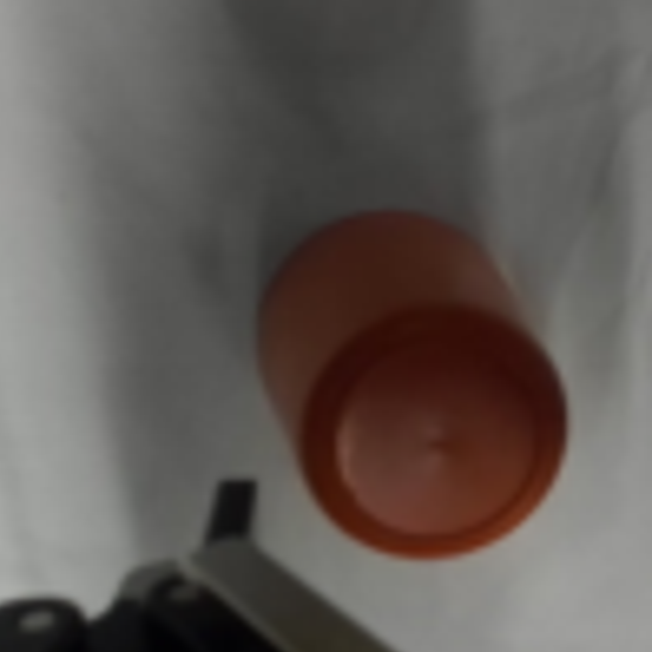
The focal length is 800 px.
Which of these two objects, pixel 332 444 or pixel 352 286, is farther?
pixel 352 286

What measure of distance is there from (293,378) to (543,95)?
0.112 m

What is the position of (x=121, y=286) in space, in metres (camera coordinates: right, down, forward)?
(-0.059, -0.011, 0.230)

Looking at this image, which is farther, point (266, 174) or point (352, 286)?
point (266, 174)

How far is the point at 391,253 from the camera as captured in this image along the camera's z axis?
19.4 cm

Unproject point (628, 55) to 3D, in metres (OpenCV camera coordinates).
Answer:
(0.082, -0.073, 0.224)

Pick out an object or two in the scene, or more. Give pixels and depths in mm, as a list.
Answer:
- orange cup (418, 385): 158 mm

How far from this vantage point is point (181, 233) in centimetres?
22.7

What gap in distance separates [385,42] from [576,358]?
0.107m

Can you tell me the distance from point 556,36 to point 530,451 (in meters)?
0.120

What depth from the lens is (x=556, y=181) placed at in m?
0.231

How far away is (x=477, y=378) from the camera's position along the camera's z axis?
0.519ft

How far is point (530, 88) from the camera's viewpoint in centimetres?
22.5

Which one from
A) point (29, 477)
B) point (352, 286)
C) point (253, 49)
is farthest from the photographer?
point (29, 477)

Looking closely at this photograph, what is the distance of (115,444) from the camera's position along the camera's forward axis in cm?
24.0

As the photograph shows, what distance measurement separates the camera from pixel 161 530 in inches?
9.74

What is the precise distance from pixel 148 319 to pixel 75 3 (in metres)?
0.085

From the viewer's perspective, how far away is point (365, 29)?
0.219 metres
